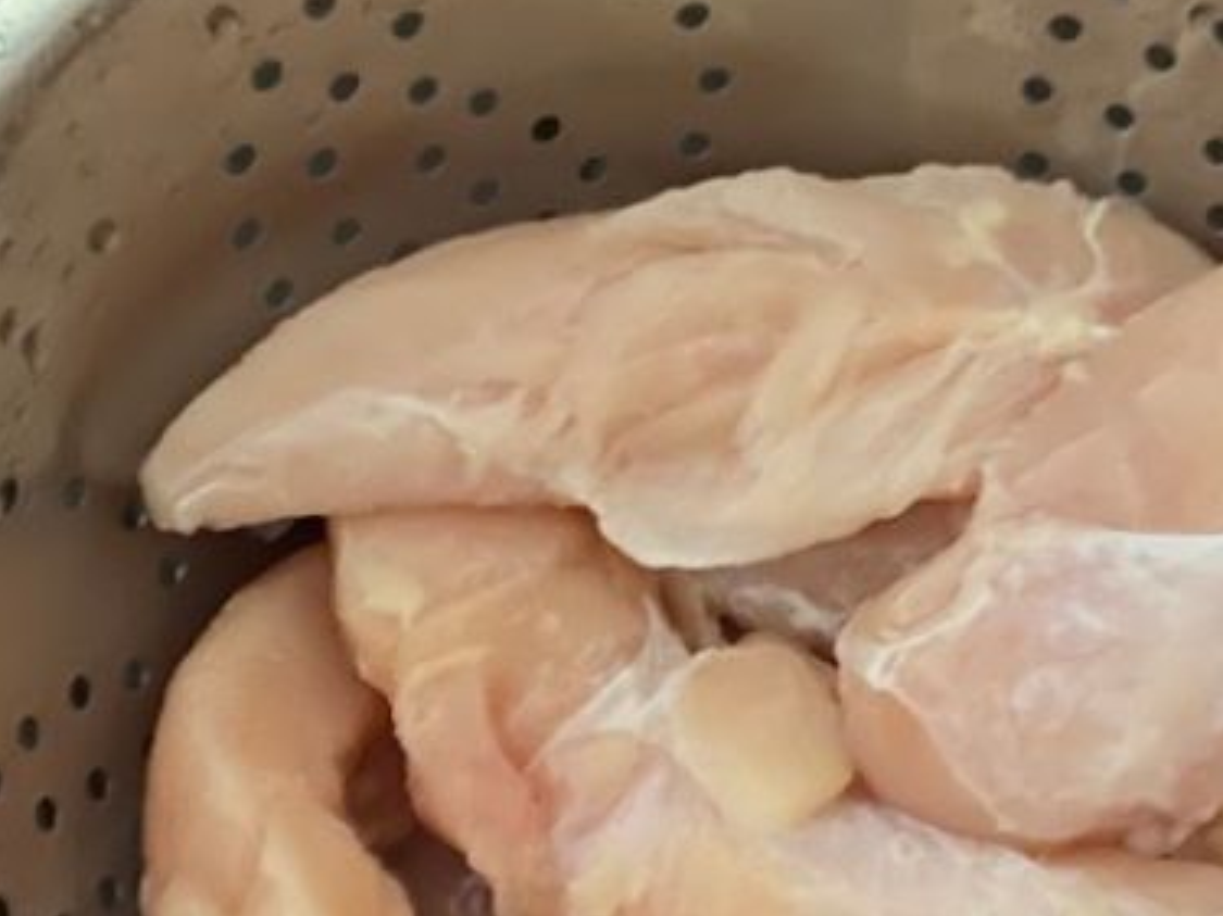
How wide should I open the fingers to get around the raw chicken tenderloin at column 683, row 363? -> 0.039 metres
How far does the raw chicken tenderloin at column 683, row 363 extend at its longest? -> 0.116 metres
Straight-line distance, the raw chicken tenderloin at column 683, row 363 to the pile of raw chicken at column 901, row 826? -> 0.056 metres
